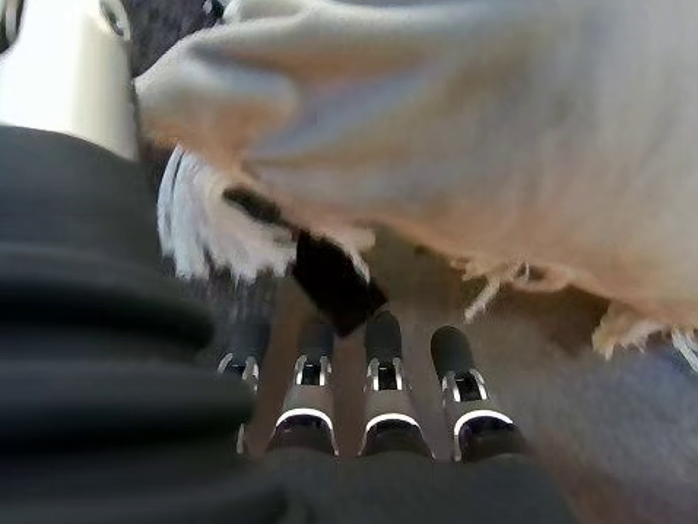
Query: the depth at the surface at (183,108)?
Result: 123 mm
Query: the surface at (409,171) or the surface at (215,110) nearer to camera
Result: the surface at (215,110)
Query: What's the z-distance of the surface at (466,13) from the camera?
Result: 121 mm
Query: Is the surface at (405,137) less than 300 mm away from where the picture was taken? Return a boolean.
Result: true
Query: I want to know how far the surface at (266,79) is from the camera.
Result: 122 mm
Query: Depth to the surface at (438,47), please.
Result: 122 mm
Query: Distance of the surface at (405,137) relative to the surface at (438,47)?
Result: 27 mm
